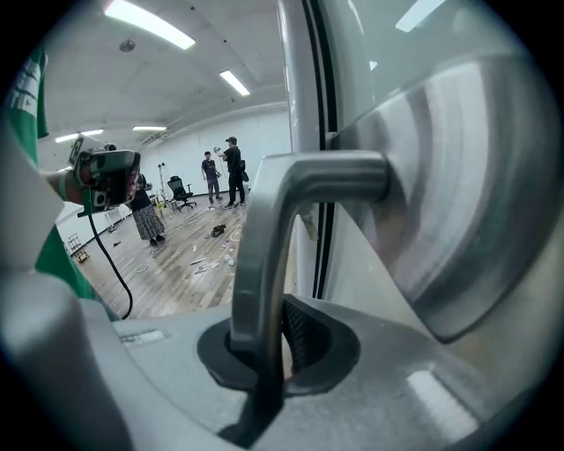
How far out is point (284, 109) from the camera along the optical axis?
3392 mm

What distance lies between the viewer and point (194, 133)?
12.293ft

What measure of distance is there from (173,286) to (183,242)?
3.332ft

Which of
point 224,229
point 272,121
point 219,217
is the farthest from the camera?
point 272,121

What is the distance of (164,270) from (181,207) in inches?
125.92

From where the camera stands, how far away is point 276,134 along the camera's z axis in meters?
3.76

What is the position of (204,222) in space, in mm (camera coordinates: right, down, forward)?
(-1683, -46, 2589)

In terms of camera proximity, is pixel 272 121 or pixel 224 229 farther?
pixel 272 121

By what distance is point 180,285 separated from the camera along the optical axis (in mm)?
1145

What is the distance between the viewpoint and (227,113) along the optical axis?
137.25 inches

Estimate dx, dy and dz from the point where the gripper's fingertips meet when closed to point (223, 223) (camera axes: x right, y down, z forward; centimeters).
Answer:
(-116.9, -7.8, 234.3)

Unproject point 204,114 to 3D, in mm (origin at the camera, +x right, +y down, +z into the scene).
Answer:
(-2779, -3863, 3467)

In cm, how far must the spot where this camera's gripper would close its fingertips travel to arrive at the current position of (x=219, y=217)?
300.9

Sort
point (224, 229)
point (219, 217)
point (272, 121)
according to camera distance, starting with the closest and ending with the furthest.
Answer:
point (224, 229) < point (219, 217) < point (272, 121)

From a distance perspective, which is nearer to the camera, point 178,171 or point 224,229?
point 224,229

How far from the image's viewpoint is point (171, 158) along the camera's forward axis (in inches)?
162.74

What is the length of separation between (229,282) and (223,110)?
517.9 cm

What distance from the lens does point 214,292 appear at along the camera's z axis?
1.10m

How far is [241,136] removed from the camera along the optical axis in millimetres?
3839

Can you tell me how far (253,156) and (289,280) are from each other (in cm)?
421.3

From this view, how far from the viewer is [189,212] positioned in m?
3.27

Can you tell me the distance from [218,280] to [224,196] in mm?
3509

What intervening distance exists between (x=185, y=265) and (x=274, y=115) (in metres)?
4.58

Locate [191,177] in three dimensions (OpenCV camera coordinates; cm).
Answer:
(-362.3, -185.4, 445.2)
